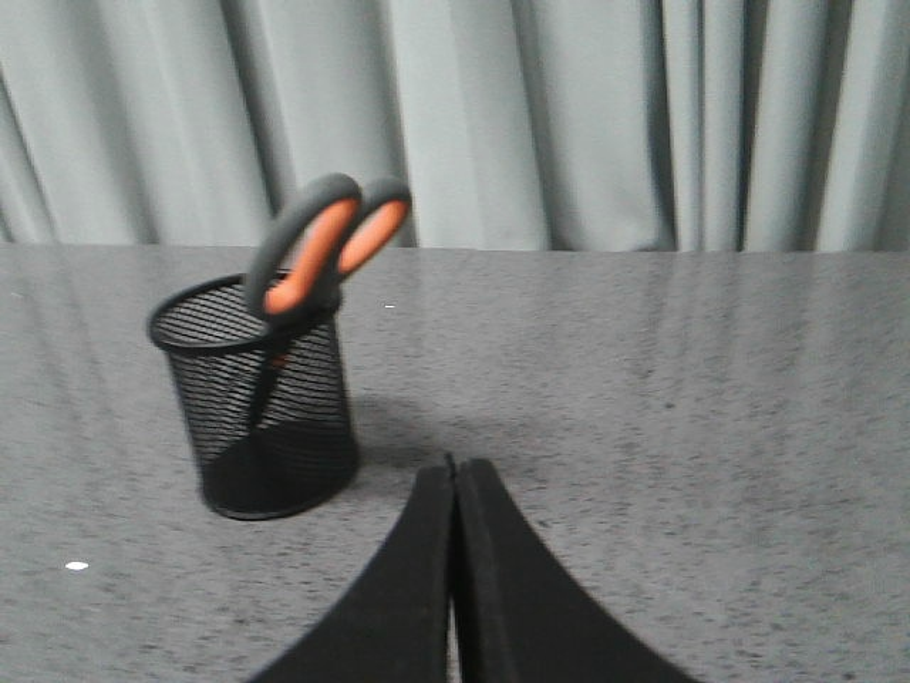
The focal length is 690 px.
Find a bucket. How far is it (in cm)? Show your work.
Pixel: (263, 406)
Opposite edges: (181, 404), (344, 386)
Apparent size = √((344 - 181)² + (404 - 386)²) = 164 px
True size ≈ 7.4 cm
Distance from the camera = focal length · true size / apparent size = 690 · 7.4 / 164 = 31.1 cm
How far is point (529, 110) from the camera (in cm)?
62.4
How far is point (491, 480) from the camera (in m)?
0.10
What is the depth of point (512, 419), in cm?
39.7
